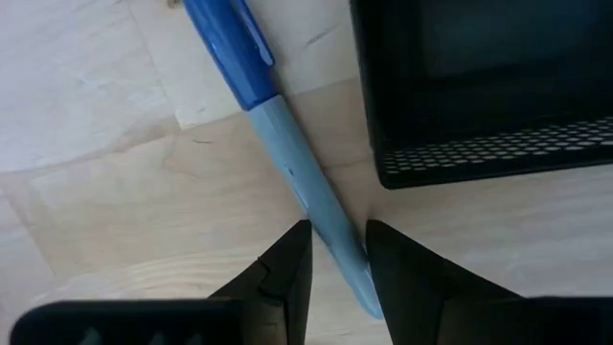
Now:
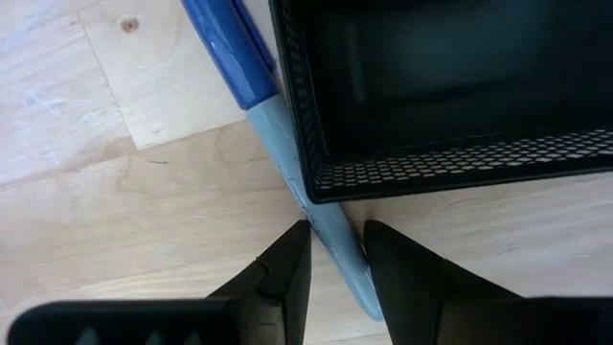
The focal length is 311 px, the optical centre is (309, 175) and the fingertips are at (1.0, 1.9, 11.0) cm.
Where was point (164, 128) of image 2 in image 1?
[207, 108]
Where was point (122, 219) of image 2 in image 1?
[166, 200]
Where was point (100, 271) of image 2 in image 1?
[144, 251]
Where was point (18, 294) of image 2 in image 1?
[70, 272]
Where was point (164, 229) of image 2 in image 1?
[208, 210]
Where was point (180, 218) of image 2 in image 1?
[224, 198]
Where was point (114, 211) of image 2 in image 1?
[159, 192]
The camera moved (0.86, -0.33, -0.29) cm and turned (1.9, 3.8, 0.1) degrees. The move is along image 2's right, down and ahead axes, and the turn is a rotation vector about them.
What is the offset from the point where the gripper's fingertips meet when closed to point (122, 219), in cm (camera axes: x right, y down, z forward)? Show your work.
In image 1: (166, 200)
Lens distortion: small
With the camera's turn undone = (166, 200) rotated by (-1.9, -3.8, -0.1) degrees = (140, 212)
Parallax in x = 140 - 122 = 18 px
Pixels from centre = 140 - 309 = -169 px
Depth = (focal length × move right - pixels from centre × move ahead) / parallax = (311 × 0.86 - (-169) × (-0.29)) / 18 = (267.46 - 49.01) / 18 = 218.45 / 18 = 12.1 cm
Right of the camera = (x - centre x) × depth / focal length = (122 - 309) × 12.1 / 311 = -7.3 cm
Down from the camera = (y - centre y) × depth / focal length = (219 - 175) × 12.1 / 311 = 1.7 cm
Offset = (right, down, depth) - fingertips = (-7.3, 1.7, 12.1) - (1.0, 1.9, 11.0) = (-8.3, -0.2, 1.1) cm
Between the fingers? no
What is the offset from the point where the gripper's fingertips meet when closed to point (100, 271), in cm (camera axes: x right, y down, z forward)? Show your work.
In image 1: (144, 251)
Lens distortion: small, but the point shifts too little to triangulate reliably
Depth by eye ≈ 12.3 cm
Right of the camera = (x - centre x) × depth / focal length = (100 - 309) × 12.3 / 311 = -8.3 cm
Down from the camera = (y - centre y) × depth / focal length = (271 - 175) × 12.3 / 311 = 3.8 cm
Offset = (right, down, depth) - fingertips = (-8.3, 3.8, 12.3) - (1.0, 1.9, 11.0) = (-9.3, 1.9, 1.3) cm
Between the fingers? no
